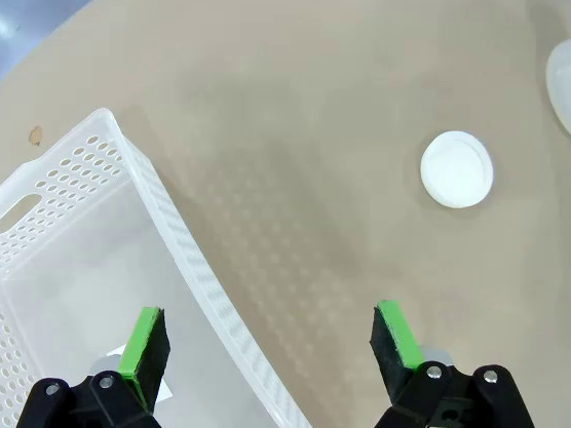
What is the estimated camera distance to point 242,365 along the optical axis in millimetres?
185

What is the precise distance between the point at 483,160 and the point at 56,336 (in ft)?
1.180

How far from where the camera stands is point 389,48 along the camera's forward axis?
0.265 meters

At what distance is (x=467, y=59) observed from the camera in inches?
10.25

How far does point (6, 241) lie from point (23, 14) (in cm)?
179.0

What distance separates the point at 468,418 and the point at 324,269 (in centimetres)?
16.5

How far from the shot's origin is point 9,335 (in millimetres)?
239

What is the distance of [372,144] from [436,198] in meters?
0.060

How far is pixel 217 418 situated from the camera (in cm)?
23.9

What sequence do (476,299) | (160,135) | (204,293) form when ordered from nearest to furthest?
1. (204,293)
2. (476,299)
3. (160,135)

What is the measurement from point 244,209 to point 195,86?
10.5cm

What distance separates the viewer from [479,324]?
0.777 feet

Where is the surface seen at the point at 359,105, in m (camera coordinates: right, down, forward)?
(0.055, -0.079, 0.260)

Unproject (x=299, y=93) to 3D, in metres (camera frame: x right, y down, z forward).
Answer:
(0.011, -0.088, 0.264)

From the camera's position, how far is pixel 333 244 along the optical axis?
250 millimetres

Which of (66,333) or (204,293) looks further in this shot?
(66,333)

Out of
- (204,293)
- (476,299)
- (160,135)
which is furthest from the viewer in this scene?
(160,135)

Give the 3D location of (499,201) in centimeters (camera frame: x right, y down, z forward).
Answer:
(16.0, -0.9, 24.6)

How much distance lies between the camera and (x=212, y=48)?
10.78 inches

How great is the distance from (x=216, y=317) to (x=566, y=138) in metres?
0.306

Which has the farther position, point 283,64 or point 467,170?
point 283,64

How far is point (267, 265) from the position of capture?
251 mm

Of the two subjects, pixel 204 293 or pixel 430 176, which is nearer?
pixel 204 293
